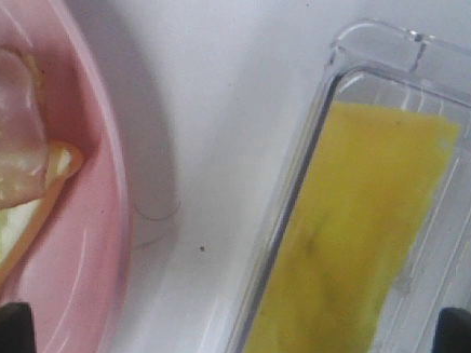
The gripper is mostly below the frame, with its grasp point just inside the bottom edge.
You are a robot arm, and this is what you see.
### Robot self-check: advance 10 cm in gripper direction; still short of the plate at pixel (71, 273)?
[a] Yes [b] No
b

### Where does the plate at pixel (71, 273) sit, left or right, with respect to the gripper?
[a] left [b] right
a

